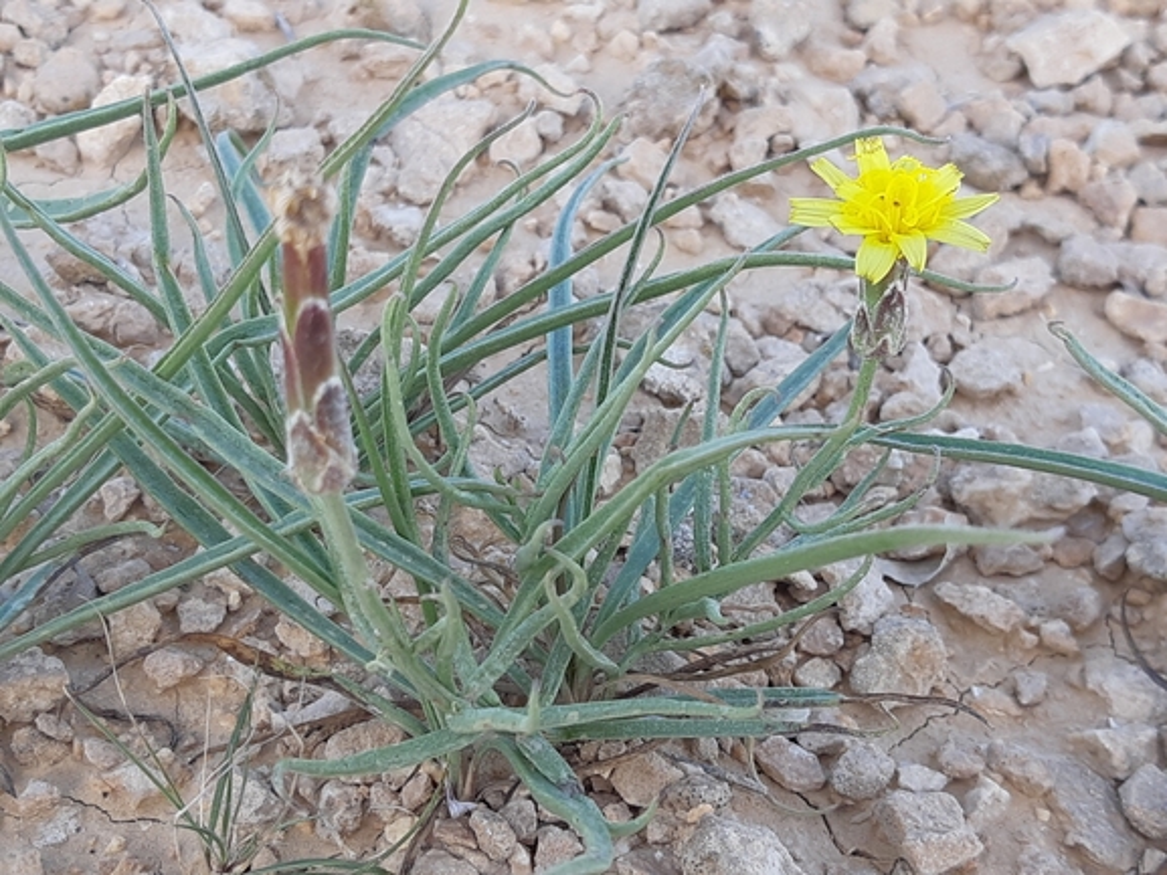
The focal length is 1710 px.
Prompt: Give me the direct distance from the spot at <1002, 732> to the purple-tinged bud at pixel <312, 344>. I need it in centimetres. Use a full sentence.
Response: In the real scene, the spot at <1002, 732> and the purple-tinged bud at pixel <312, 344> are separated by 16.6 centimetres, point to point.

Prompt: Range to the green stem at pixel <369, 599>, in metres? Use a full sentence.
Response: The green stem at pixel <369, 599> appears at a camera distance of 0.203 metres.

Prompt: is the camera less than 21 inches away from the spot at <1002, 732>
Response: yep

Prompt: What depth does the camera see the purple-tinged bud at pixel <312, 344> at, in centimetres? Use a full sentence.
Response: In this image, the depth of the purple-tinged bud at pixel <312, 344> is roughly 16.7 centimetres.

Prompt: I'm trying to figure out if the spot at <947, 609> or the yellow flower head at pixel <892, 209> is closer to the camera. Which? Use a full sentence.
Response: Of the spot at <947, 609> and the yellow flower head at pixel <892, 209>, the one in front from the camera's view is the yellow flower head at pixel <892, 209>.

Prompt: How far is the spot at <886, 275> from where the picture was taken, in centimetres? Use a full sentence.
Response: The spot at <886, 275> sits 22.5 centimetres from the camera.

